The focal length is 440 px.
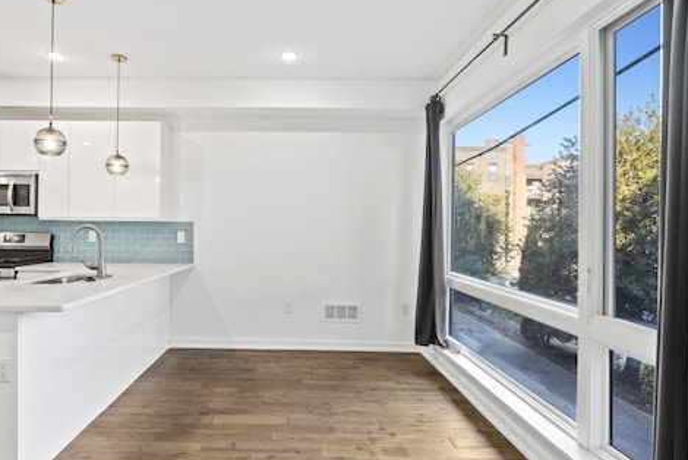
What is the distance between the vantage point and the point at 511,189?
10.8ft

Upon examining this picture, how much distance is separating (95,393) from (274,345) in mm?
2034

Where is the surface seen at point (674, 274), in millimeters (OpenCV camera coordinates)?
(1021, 139, 1500)

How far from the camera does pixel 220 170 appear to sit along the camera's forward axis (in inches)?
178

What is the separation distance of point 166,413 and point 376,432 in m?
1.42

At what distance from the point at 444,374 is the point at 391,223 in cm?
157

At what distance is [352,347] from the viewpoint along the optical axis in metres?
4.66

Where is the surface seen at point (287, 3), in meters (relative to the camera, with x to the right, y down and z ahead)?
(-0.37, -1.47, 2.79)

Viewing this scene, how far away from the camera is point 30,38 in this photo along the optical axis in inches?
122

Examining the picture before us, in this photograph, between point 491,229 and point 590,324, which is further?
point 491,229

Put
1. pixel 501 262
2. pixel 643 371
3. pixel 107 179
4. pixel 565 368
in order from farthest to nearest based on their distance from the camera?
pixel 107 179 > pixel 501 262 > pixel 565 368 > pixel 643 371

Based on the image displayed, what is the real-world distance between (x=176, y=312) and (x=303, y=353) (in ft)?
4.66

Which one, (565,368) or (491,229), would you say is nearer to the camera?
(565,368)

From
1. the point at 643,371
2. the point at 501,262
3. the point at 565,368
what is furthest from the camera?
the point at 501,262

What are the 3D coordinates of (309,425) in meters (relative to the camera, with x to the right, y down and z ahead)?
(-0.23, 1.26, 2.84)

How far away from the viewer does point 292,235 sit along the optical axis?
15.1ft

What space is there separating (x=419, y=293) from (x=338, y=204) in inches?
48.3

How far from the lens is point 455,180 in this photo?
4.38 metres

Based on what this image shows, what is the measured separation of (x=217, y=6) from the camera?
2786mm

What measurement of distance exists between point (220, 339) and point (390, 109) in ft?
9.65

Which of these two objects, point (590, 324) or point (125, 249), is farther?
point (125, 249)

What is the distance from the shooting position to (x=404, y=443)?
2.69 meters

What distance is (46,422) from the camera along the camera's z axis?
86.5 inches
